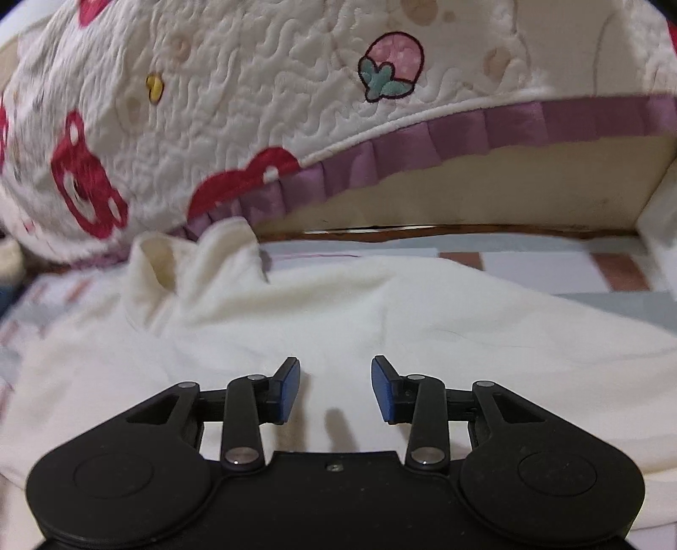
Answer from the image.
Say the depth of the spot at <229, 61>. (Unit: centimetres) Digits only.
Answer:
23.1
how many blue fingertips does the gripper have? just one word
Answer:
two
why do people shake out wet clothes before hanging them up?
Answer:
to get fewer wrinkles
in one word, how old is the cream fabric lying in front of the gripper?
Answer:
unknown
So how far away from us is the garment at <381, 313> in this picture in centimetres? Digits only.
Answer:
23.9
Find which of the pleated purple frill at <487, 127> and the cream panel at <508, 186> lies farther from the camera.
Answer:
cream panel
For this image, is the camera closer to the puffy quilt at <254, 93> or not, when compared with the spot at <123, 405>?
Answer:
no
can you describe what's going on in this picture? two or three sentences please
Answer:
a black gripper is pointed at a soft cream-coloured piece of fabric spread over a patterned sheet. behind it, a white quilted cover with colourful cartoon shapes and a ruffled edge hangs over a beige panel.
